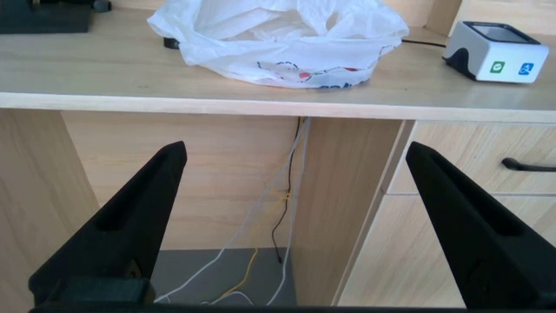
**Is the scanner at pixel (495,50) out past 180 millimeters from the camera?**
Yes

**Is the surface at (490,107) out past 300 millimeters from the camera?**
Yes

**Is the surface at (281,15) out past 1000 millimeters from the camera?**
No

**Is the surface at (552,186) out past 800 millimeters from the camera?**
No

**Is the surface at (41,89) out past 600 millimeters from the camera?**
No

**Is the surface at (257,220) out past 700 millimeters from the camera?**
Yes

